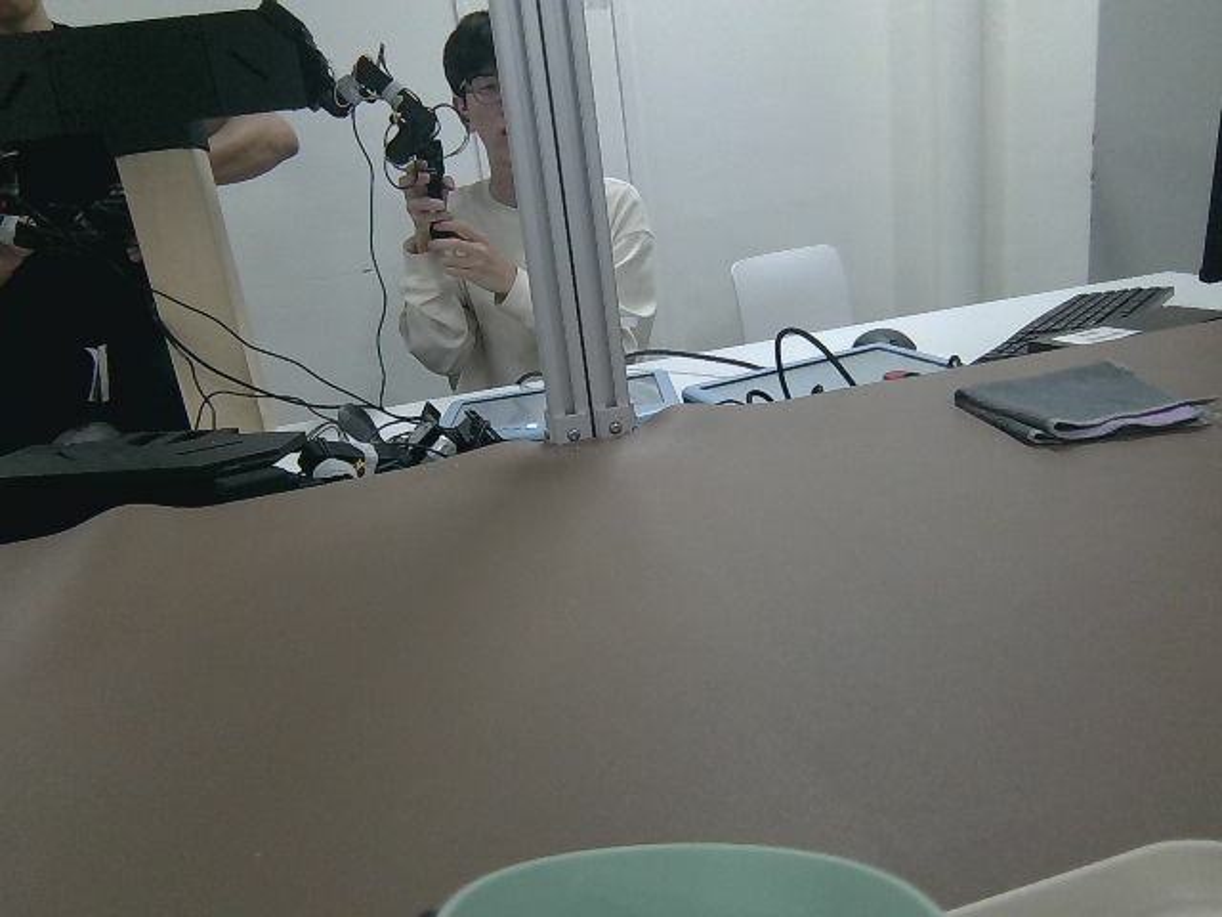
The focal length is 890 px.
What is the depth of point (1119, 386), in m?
0.625
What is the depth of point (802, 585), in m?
0.430
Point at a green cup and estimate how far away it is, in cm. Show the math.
Location: (655, 879)
Endpoints: (478, 880), (898, 880)
Apparent size = 898 − 478 = 420 px
True size ≈ 12.5 cm
Distance from the camera = focal length × true size / apparent size = 890 × 12.5 / 420 = 26.5 cm
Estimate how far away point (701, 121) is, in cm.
250.2
